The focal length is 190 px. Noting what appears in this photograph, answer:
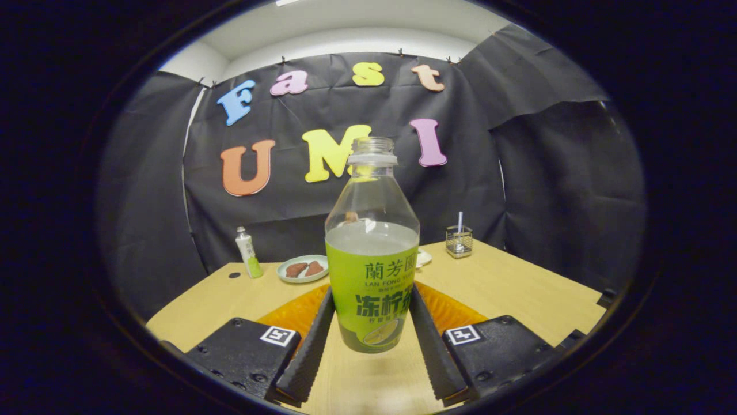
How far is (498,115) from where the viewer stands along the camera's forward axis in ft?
2.451

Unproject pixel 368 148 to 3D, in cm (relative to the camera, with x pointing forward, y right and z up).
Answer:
(10.3, -0.3, 4.2)

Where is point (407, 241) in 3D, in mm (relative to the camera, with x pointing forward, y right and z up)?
(99, 19, -19)

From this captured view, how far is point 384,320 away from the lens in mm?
99

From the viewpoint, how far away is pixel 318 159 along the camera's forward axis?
2.543 feet

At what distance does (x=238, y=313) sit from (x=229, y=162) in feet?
2.489

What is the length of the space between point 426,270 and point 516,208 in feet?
2.489

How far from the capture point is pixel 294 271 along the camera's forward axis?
0.533m

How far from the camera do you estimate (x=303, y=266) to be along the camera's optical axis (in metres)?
0.569

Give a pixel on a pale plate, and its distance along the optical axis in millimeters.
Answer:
(301, 268), 554 millimeters

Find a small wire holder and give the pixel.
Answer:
(459, 241)

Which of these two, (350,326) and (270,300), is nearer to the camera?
(350,326)

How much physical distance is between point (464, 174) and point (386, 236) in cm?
94.0

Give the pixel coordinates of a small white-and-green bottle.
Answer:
[248, 252]

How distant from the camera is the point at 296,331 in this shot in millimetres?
66

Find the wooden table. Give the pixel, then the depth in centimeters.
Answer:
(506, 289), 30.2 centimeters

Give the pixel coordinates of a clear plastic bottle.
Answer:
(371, 253)

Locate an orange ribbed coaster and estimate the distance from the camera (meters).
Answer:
(293,314), 0.087 meters

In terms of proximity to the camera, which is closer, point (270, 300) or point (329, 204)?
point (270, 300)

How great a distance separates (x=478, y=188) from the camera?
0.877 metres

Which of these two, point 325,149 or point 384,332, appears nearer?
point 384,332

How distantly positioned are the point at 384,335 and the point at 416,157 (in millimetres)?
837

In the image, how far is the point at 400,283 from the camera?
0.322 ft
